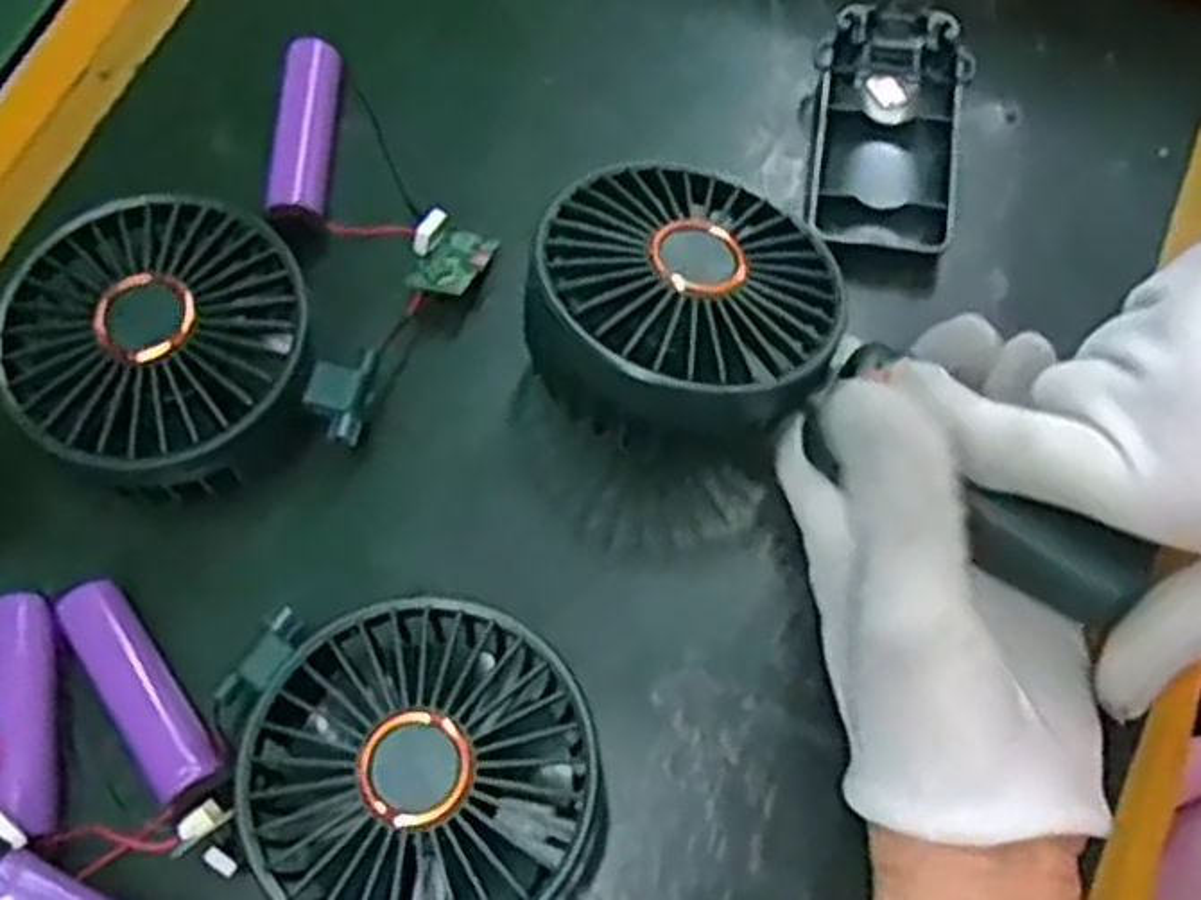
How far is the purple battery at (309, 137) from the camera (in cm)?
40.7
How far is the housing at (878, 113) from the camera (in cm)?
40.6
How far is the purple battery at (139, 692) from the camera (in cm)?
33.2
